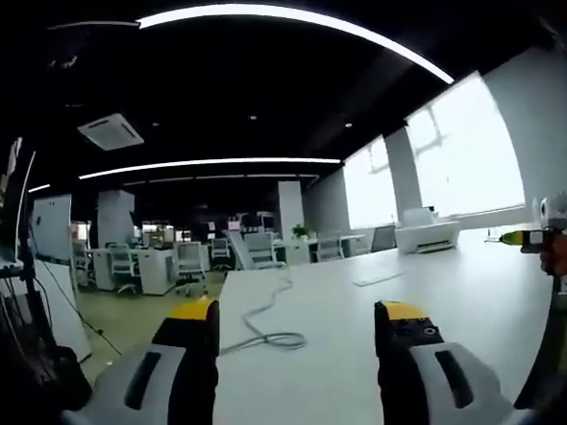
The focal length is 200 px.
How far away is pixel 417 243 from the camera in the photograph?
101.2 centimetres

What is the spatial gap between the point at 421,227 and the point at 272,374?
46.34 inches

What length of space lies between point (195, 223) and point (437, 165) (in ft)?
17.603

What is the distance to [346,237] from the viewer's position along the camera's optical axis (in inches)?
139.91

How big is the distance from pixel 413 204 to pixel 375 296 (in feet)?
9.838

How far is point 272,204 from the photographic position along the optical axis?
19.097 ft

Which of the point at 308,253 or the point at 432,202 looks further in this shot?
the point at 308,253

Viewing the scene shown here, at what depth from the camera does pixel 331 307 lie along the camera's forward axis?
456 millimetres

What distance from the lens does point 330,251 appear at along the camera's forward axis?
3387 mm

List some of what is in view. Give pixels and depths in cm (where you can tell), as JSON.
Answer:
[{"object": "flat pale strip", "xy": [376, 278], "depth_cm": 64.7}, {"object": "pale cable", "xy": [265, 340]}, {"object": "white table", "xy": [338, 384]}, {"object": "white printer", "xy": [424, 236], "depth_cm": 99.3}]

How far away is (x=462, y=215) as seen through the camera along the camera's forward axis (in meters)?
1.893

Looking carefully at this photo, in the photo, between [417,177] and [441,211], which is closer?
[441,211]

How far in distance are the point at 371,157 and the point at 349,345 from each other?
426.0cm

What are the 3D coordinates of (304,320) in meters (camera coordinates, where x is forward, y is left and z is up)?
(0.395, -0.043, -0.237)

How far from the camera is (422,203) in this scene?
8.595 ft

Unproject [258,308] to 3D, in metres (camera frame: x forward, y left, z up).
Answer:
(0.495, 0.070, -0.256)

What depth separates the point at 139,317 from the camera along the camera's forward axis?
1.745 metres

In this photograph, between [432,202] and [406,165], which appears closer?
[432,202]
